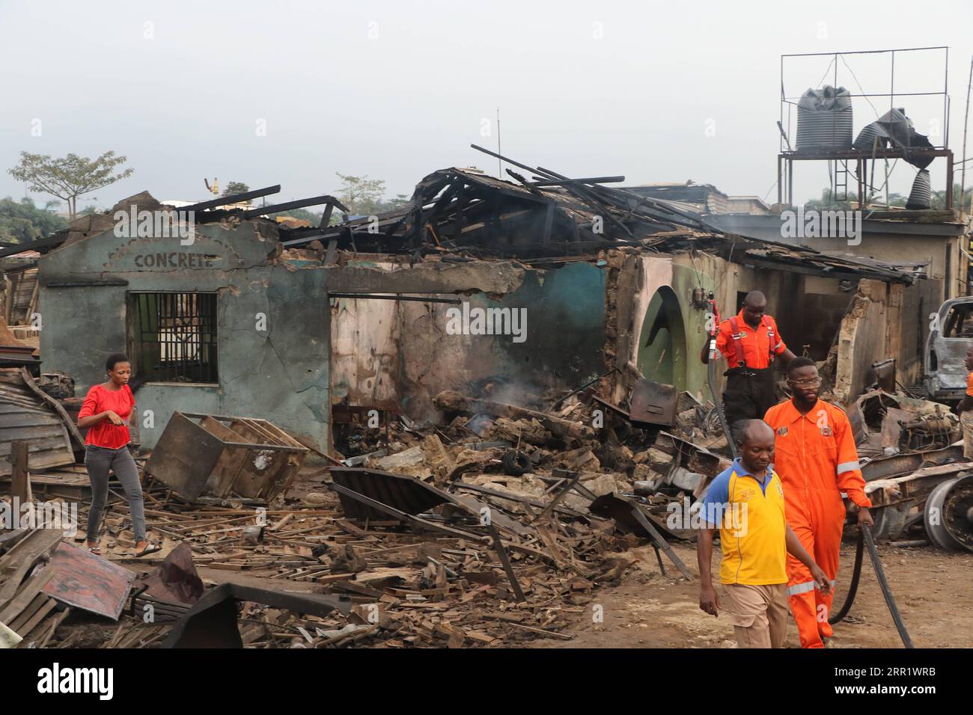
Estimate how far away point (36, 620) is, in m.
6.539
